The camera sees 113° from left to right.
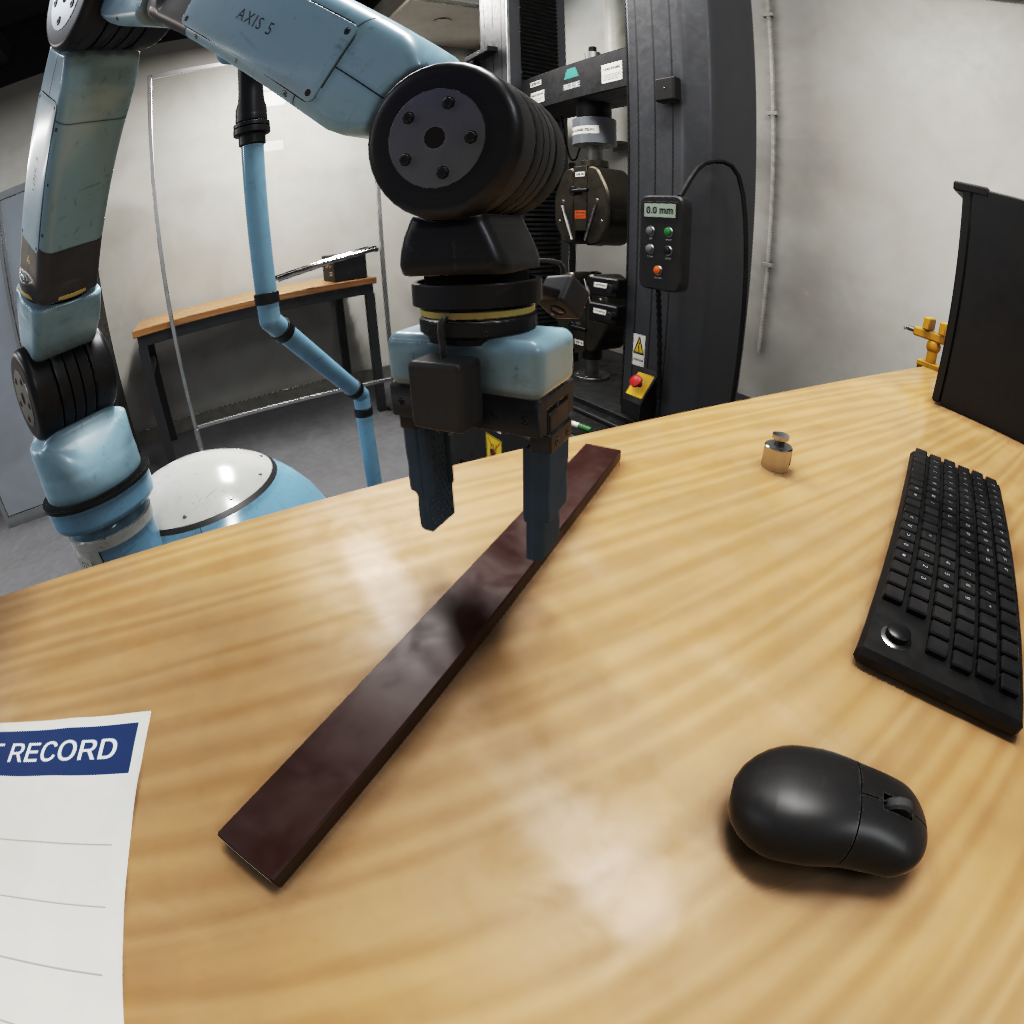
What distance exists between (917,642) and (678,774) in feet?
0.65

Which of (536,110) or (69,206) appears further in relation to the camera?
(69,206)

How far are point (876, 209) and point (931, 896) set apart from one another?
7.121 ft

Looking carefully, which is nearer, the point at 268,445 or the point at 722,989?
the point at 722,989

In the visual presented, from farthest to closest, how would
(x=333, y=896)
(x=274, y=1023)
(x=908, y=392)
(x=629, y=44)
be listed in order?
(x=629, y=44), (x=908, y=392), (x=333, y=896), (x=274, y=1023)

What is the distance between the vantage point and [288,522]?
445 millimetres

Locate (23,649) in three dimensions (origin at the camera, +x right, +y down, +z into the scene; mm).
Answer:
(-402, 113, 282)

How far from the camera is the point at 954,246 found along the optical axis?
3.889 feet

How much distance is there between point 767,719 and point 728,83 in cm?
155.1

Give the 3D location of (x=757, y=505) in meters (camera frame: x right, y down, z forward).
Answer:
(0.232, -0.006, 0.453)

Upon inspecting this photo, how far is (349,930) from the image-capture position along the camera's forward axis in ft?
0.53

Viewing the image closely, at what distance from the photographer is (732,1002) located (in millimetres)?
127

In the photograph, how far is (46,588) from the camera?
0.35 m

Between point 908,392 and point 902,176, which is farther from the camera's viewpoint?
point 902,176

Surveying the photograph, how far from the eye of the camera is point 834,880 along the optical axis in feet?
0.54

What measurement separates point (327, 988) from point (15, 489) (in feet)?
11.12

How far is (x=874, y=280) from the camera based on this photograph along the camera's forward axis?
4.988 feet

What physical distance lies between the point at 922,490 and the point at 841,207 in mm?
1807

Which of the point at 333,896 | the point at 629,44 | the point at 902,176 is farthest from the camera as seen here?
the point at 902,176

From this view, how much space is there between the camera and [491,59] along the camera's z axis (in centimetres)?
152.0

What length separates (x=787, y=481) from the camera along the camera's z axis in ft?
1.62

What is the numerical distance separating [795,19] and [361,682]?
2.63m

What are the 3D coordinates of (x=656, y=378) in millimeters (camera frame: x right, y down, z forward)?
(430, -397, 1471)
